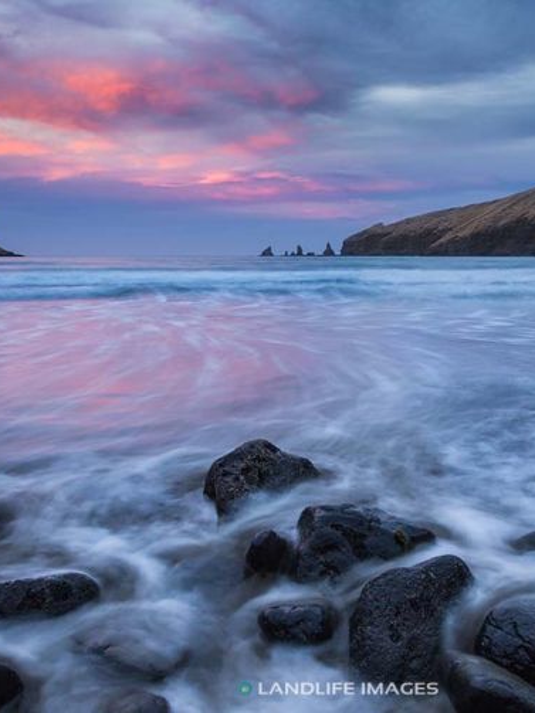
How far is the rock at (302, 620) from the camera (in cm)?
242.1
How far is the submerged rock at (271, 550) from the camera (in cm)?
296.3
